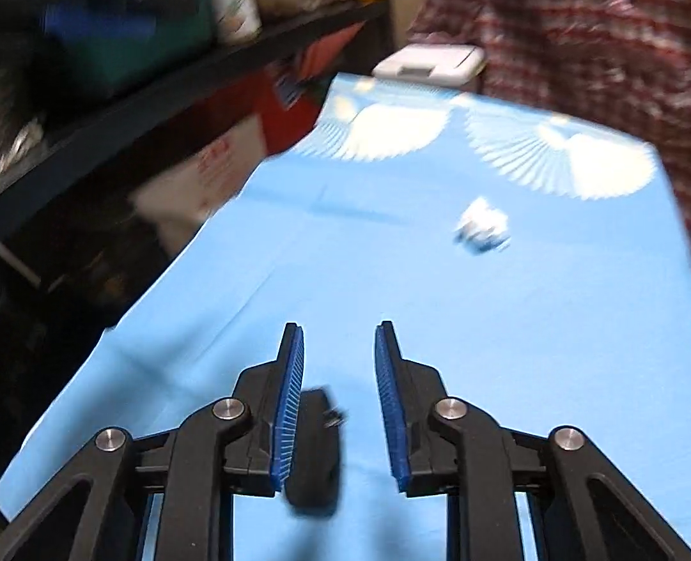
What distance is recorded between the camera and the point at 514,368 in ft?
0.756

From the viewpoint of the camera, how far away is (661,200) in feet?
1.054

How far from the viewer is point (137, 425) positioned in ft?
0.759

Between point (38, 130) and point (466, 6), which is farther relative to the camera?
point (466, 6)

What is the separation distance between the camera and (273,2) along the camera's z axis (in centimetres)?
55.2

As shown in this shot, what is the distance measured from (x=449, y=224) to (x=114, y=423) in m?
0.319

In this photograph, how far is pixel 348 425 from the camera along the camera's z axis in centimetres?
22.4

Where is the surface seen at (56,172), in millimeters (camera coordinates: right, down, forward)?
(-259, -89, 272)

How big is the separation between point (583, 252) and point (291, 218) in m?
0.274

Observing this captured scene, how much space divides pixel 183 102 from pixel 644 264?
1.609ft

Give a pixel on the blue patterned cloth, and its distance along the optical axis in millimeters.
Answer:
(466, 333), 257 millimeters

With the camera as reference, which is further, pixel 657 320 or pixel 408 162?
pixel 408 162

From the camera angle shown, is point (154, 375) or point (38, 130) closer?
point (154, 375)

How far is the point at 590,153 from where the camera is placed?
40.4 cm

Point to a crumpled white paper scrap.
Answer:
[482, 225]

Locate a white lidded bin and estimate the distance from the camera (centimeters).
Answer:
(431,65), 64.3 centimeters

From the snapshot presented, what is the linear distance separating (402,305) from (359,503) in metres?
0.145

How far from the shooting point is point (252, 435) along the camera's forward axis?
2.87 inches

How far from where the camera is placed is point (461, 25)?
70.4 cm

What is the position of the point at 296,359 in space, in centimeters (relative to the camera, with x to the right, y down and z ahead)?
(-1.3, 2.1, 10.2)
